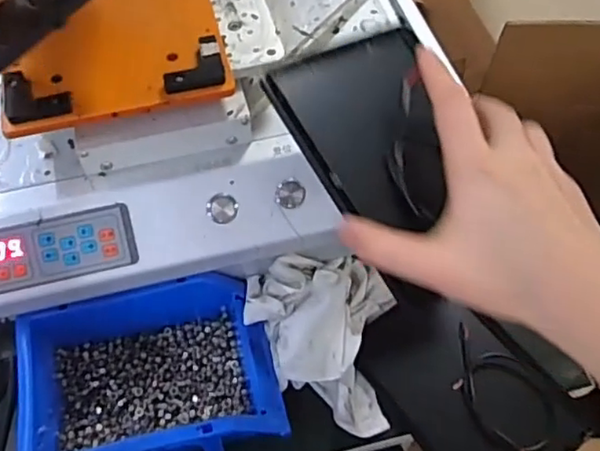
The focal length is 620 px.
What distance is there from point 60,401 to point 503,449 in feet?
1.10

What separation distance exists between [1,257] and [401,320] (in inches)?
12.56

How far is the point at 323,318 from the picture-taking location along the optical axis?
0.48 m

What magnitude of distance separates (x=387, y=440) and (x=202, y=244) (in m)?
0.21

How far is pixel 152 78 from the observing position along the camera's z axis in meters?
0.41

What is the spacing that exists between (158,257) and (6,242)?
0.334ft

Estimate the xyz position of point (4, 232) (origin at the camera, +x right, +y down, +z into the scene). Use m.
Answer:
(-0.200, 0.005, 0.409)

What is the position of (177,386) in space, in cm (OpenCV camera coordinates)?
(-9.7, 12.7, 49.3)

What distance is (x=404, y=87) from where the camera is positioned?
381 mm

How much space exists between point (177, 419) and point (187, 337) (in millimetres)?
68

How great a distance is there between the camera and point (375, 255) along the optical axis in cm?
31.8

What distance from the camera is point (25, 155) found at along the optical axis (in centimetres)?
43.1

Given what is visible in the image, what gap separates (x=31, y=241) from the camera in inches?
16.12

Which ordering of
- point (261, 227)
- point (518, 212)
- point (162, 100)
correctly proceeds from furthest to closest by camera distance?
point (261, 227)
point (162, 100)
point (518, 212)

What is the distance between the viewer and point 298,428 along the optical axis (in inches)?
19.60

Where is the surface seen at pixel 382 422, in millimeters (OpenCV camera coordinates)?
(64, 152, 493)

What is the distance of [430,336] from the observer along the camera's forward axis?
0.53m

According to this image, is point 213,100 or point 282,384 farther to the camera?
point 282,384

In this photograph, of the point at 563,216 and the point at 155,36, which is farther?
the point at 155,36

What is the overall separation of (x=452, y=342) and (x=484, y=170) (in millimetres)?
251

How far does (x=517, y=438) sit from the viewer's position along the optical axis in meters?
0.48

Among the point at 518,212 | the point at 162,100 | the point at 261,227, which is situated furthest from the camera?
the point at 261,227

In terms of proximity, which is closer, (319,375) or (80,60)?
(80,60)
